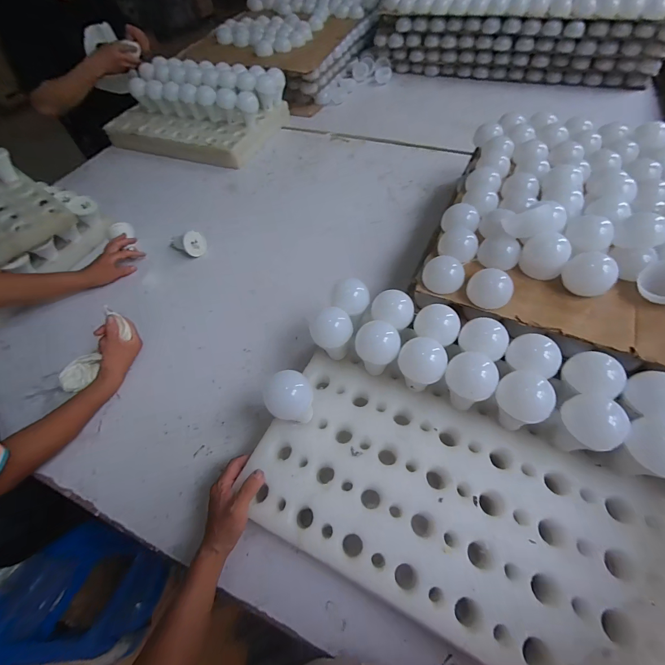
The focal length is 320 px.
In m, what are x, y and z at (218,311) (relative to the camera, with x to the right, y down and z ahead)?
(-0.257, -0.048, 0.730)

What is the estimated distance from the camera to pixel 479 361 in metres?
0.431

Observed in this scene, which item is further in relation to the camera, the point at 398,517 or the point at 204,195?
the point at 204,195

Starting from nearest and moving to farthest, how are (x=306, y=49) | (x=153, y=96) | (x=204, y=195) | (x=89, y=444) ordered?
(x=89, y=444)
(x=204, y=195)
(x=153, y=96)
(x=306, y=49)

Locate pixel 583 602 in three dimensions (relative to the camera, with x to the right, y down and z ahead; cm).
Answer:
(27.7, 29.8, 35.7)

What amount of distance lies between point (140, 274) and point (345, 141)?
783mm

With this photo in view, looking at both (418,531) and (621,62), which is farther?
(621,62)

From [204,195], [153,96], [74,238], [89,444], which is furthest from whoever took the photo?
[153,96]

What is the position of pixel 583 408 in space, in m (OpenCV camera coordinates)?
(0.310, 0.094, 0.400)

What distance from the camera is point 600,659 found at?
333mm

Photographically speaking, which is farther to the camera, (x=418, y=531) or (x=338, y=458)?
(x=338, y=458)

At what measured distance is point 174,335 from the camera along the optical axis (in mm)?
673

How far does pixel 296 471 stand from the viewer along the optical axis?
0.456 m

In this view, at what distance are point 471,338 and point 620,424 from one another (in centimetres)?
19.0

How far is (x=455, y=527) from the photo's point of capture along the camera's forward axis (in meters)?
0.406

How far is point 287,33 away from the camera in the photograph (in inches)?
50.76

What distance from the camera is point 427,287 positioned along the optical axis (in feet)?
1.779

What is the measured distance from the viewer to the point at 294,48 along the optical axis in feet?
4.134

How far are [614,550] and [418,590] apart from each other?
23.8 centimetres

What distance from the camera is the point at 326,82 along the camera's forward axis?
128.4 centimetres

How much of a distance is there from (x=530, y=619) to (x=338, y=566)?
8.42 inches

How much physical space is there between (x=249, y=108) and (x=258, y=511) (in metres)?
1.152

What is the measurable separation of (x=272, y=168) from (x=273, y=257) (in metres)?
0.381
